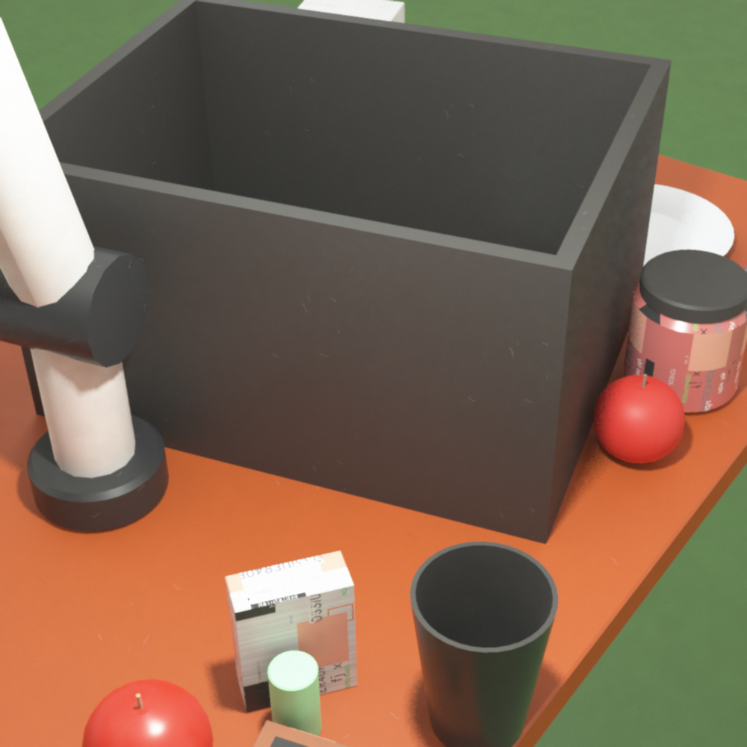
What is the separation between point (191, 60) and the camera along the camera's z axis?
107.6 cm

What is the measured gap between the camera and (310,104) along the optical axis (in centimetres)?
107.9

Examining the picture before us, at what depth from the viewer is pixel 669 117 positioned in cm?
319.7

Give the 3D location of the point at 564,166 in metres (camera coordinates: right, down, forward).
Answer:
(0.151, -0.164, 1.027)

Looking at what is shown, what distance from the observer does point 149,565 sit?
86.2 cm

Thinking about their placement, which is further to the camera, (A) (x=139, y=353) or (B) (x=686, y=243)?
(B) (x=686, y=243)

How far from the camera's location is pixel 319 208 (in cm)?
113.8

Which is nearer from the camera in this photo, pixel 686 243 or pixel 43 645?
pixel 43 645

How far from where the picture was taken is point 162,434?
0.95 meters

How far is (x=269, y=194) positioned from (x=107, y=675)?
50.2cm

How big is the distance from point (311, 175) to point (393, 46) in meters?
0.15

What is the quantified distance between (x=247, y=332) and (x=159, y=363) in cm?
8.5

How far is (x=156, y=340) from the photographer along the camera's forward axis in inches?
35.16

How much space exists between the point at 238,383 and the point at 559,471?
0.739ft

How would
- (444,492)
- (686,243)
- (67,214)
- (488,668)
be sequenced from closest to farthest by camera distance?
(488,668)
(67,214)
(444,492)
(686,243)

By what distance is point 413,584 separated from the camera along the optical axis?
703 millimetres

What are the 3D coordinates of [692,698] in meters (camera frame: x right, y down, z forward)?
(0.446, 0.453, 1.808)
